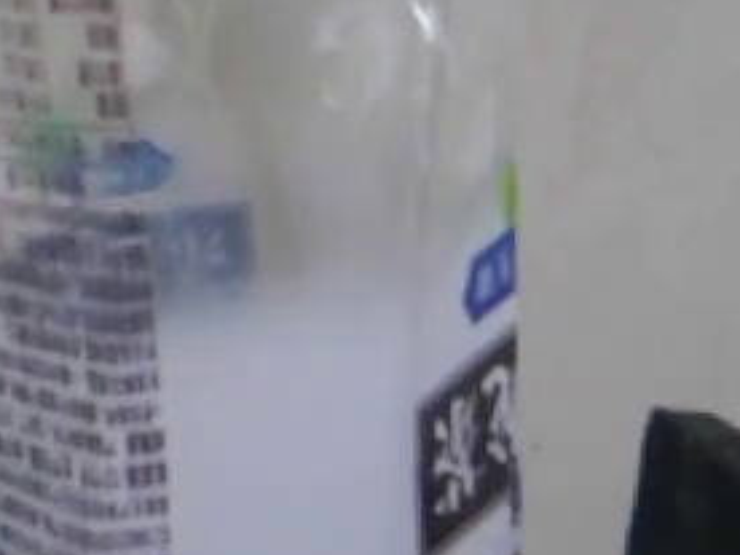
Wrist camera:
Query: Is the surface at x=615, y=4 or is the surface at x=97, y=44 the farther one from the camera? Use a full sentence.
Result: From the camera's viewpoint, the farther of the surface at x=615, y=4 and the surface at x=97, y=44 is the surface at x=615, y=4.
Query: What is the depth value of the surface at x=561, y=478? (Unit: inches) Use a full sentence.
Result: Judging by eye, the surface at x=561, y=478 is 7.4 inches from the camera.
Query: How far from the camera would you say the surface at x=331, y=371 is? (Unit: inches) Use a full sentence.
Result: The camera's distance to the surface at x=331, y=371 comes out to 4.4 inches.
Query: Let me know the depth of the surface at x=693, y=81. (Unit: inches) Use a full sentence.
Result: The scene depth at the surface at x=693, y=81 is 6.8 inches.
Query: Tell me how far into the scene the surface at x=693, y=71 sits, measured from the camera. (Unit: inches) Use a full sentence.
Result: The surface at x=693, y=71 appears at a camera distance of 6.7 inches.
